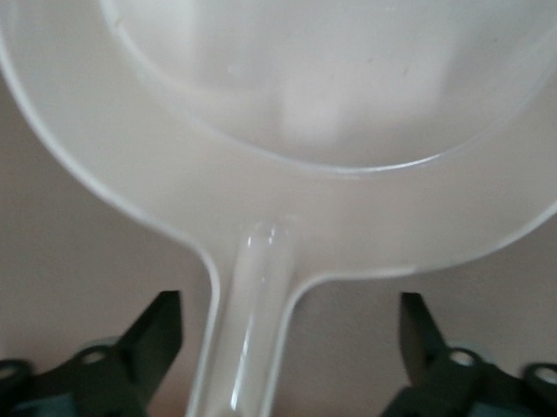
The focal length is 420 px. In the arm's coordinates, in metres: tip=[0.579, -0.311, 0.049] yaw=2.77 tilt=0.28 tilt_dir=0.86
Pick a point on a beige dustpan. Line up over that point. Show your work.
Beige dustpan: at (347, 31)
Where the gripper would land: (292, 310)
Gap right in the image ≈ 0.020 m
Gap up in the image ≈ 0.108 m
Image right, in the arm's axes = (cos(yaw), sin(yaw)) = (cos(2.77), sin(2.77)) = (-0.932, 0.363)
Image up, in the arm's axes = (-sin(yaw), cos(yaw)) = (-0.363, -0.932)
Move = gap right * image right + gap up * image up = 0.020 * (-0.932, 0.363) + 0.108 * (-0.363, -0.932) = (-0.058, -0.093) m
Goal = tip + move = (0.579, -0.311) + (-0.058, -0.093) = (0.521, -0.404) m
Length of the move = sqrt((-0.058)^2 + (-0.093)^2) = 0.110 m
Lined up before moving (within 0.02 m)? 0.110 >= 0.02, so no
